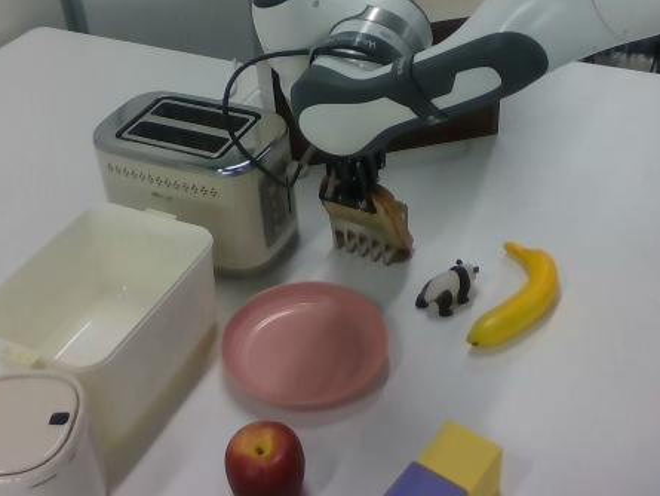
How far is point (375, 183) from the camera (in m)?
1.12
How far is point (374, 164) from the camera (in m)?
1.09
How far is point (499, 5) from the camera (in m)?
0.72
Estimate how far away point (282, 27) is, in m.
0.89
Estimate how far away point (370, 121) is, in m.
0.81
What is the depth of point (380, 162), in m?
1.12
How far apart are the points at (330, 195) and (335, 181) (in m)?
0.02
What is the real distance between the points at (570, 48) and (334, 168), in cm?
38.8
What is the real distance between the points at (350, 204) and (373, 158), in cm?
6.2
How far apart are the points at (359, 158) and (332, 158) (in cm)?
5.1
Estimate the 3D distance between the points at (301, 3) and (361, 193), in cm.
30.2
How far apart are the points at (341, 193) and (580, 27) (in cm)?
41.7
